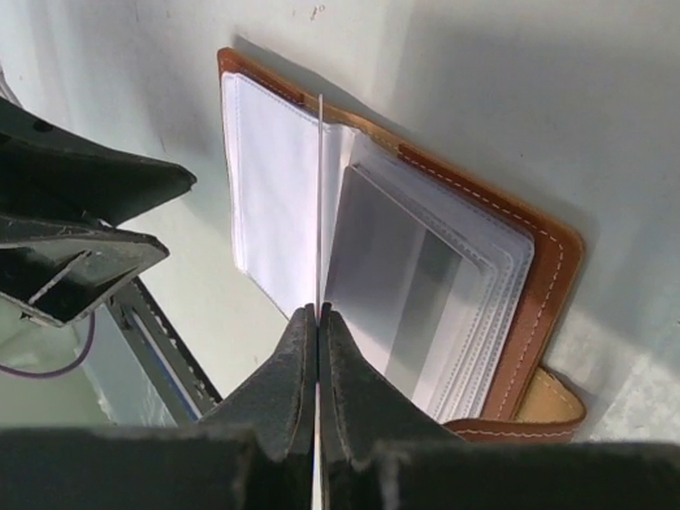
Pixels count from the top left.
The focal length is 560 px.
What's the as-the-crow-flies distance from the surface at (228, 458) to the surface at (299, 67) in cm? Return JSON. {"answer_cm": 17.4}
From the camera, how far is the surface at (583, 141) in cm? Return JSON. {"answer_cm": 11.8}
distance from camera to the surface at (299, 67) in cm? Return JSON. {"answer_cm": 18.9}
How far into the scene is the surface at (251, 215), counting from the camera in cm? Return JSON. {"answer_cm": 23.1}
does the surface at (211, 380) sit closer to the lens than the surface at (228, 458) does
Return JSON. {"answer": false}
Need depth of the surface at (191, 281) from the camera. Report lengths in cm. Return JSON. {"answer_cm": 36.0}
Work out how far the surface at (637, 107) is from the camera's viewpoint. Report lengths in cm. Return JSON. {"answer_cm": 10.8}
